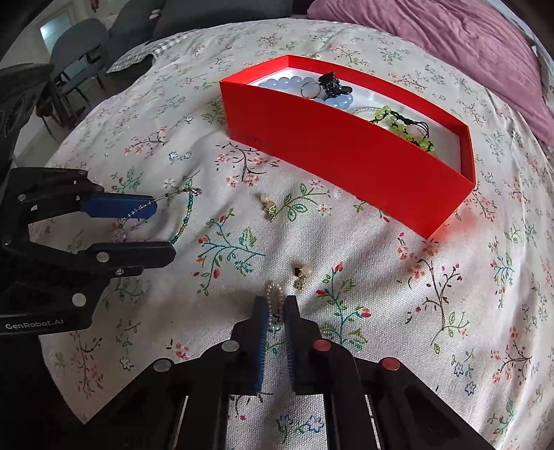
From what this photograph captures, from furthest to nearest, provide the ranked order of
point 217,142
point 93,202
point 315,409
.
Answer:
point 217,142 > point 93,202 > point 315,409

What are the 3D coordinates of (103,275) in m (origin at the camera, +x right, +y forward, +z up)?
(-0.085, 0.083, -0.022)

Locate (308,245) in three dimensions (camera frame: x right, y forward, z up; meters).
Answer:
(0.019, 0.131, -0.012)

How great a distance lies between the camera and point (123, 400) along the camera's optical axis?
39 mm

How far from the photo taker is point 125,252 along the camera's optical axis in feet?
0.327

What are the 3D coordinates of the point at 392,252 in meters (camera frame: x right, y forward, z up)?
(0.071, 0.122, -0.016)

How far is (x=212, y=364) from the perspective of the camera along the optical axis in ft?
0.201

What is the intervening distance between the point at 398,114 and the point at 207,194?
0.503 ft

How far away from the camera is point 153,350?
96 millimetres

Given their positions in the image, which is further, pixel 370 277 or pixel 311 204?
pixel 311 204

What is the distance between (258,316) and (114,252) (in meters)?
0.082

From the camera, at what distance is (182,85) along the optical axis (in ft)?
0.853

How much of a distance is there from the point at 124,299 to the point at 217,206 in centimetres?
9.0

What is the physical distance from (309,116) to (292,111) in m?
0.012

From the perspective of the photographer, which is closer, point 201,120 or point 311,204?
point 311,204

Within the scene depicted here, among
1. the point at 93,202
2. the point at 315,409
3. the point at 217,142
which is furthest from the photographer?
the point at 217,142

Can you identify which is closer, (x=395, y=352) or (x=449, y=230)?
(x=395, y=352)

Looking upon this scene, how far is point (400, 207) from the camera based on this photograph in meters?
0.126

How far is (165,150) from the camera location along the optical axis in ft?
0.589

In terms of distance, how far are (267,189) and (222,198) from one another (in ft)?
0.105

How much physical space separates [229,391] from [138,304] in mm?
88

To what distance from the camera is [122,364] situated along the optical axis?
0.090 meters

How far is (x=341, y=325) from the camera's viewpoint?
105 mm
